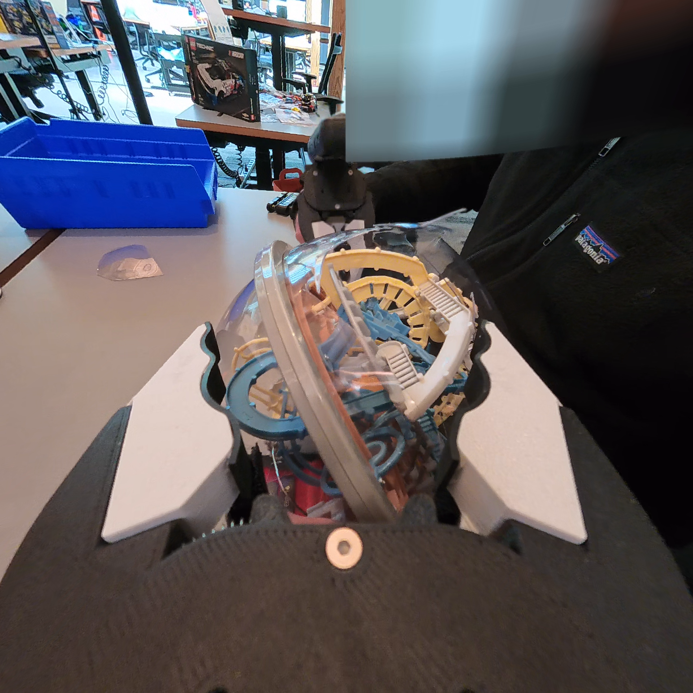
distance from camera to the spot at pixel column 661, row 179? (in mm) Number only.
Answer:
217
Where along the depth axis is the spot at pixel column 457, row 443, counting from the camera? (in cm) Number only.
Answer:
7.1
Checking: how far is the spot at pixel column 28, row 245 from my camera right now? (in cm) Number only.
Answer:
42.5
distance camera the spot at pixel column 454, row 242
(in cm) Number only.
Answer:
43.2
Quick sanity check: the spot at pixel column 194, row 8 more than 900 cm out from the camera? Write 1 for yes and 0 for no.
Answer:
0
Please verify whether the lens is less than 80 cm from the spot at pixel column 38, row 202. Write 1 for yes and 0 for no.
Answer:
1
